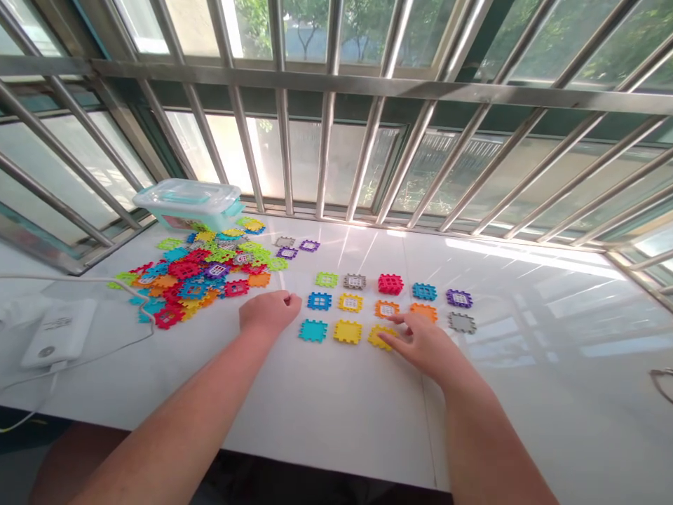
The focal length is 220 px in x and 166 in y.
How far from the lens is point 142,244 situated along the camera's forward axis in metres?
0.568

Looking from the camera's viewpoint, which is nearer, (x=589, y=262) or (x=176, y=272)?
(x=176, y=272)

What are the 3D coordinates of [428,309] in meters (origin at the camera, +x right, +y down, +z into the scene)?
(0.200, 0.167, 0.493)

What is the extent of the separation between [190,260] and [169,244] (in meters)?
0.139

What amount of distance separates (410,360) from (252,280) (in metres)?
0.381

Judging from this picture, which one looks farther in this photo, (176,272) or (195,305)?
(176,272)

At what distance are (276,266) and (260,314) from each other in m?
0.186

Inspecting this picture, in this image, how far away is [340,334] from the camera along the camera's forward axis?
0.419 m

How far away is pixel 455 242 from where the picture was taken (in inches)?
29.05

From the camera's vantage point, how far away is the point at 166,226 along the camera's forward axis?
0.625 metres

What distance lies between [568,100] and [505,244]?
0.503 metres

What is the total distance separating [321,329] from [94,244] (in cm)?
67.0

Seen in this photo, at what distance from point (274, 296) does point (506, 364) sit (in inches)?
50.25

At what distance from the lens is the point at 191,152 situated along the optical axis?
5.455 ft

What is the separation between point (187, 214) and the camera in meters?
0.541

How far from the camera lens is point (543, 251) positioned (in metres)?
0.770

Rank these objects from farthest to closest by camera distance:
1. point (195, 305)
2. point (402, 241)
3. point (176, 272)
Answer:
point (402, 241) > point (176, 272) > point (195, 305)

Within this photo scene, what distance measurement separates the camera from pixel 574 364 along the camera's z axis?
840mm

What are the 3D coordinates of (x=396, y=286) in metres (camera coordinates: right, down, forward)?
(0.136, 0.103, 0.509)

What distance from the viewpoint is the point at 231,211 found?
0.591 m

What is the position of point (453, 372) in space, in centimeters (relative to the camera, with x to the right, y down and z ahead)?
(16.4, 22.3, 31.5)

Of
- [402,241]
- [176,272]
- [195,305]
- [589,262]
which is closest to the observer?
[195,305]
